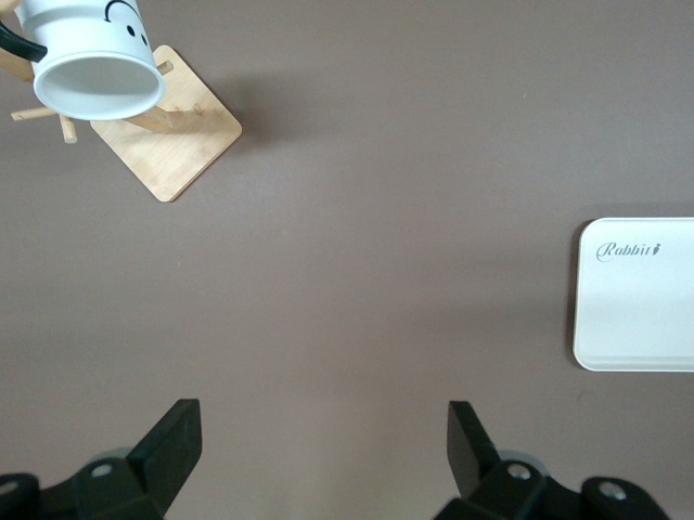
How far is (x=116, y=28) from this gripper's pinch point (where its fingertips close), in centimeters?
33.2

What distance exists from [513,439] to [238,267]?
0.49 meters

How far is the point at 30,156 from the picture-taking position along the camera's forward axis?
0.61m

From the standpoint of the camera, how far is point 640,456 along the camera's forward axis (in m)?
0.63

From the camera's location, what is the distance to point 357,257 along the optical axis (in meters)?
0.61

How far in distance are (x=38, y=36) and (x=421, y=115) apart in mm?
431

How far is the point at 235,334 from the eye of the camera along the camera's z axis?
0.63 m

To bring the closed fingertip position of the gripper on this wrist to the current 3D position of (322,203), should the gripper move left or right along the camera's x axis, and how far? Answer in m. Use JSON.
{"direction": "left", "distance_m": 0.030}

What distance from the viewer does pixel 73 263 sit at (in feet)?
2.06

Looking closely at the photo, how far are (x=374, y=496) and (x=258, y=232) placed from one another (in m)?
0.45

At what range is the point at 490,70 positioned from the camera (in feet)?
1.88

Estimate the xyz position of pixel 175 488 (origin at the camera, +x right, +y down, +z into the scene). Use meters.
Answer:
(-0.055, 0.070, 0.130)

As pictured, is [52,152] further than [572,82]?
Yes

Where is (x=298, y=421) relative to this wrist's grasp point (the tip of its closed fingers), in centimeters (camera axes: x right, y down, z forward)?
(-6.9, 17.9, 47.8)

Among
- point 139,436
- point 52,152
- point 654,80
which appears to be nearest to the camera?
point 654,80

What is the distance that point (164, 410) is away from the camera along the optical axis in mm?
649

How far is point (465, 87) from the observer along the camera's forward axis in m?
0.58

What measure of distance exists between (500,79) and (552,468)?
0.58 m

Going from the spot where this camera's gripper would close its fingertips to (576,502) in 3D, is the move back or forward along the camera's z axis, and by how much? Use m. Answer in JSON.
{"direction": "back", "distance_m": 0.065}

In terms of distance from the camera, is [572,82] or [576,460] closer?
[572,82]

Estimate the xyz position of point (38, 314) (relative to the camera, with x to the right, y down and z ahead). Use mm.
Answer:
(-479, 77, 639)

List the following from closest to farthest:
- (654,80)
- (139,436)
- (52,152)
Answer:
(654,80), (52,152), (139,436)

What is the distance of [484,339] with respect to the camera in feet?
2.02

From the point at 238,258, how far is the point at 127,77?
304 mm

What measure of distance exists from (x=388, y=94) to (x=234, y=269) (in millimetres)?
332

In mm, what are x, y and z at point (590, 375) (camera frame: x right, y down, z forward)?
(355, 164, 617)

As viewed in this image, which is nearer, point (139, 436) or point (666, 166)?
point (666, 166)
